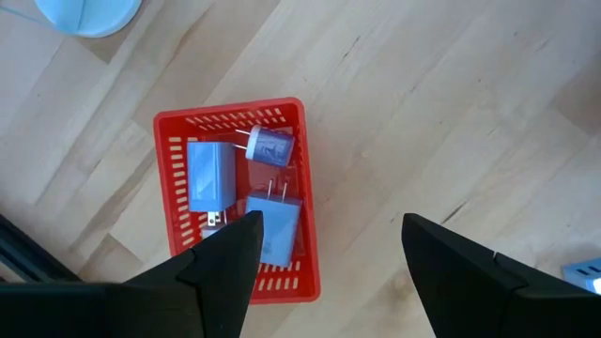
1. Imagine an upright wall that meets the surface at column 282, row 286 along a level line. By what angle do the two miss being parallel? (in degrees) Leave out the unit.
10
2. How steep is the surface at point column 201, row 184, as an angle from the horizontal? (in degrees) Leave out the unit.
3
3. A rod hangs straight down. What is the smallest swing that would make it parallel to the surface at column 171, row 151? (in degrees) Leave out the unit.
12
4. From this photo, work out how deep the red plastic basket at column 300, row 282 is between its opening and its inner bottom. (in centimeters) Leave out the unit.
5.6
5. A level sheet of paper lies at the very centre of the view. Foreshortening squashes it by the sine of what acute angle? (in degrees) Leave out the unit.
83
